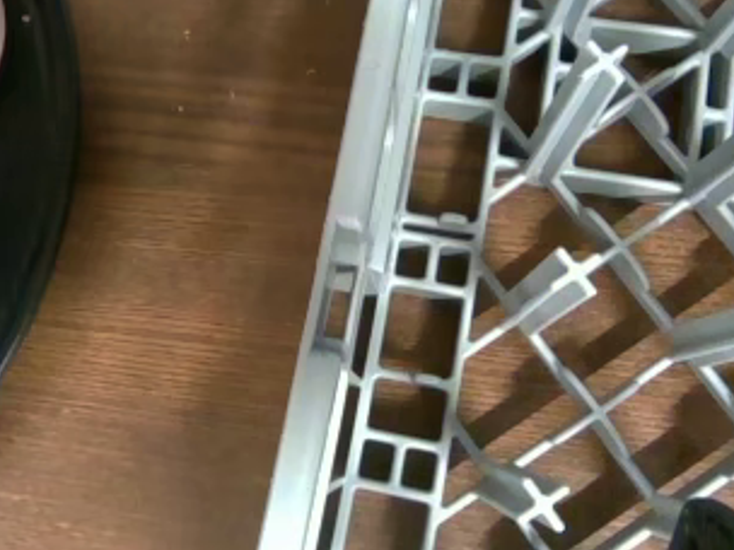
**From this vantage point, how far off is the spot at column 660, row 413? [metres] Round it.**
About 0.26 m.

**Depth reading at the spot at column 307, row 27? [metres] Round it.**
About 0.30 m.

**Depth reading at the spot at column 583, row 196? [metres] Round it.**
About 0.27 m.

**what depth is the spot at column 121, row 502 at
[metres] Round it.**
About 0.26 m.

**How far is the spot at column 443, row 495 from where the picture was taken? [metres] Round it.**
About 0.26 m.

**What's the depth of the spot at column 230, row 1 in this frame? [metres] Round it.**
About 0.30 m.

**Let me know the depth of the spot at column 228, row 283. [metres] Round it.**
About 0.28 m.

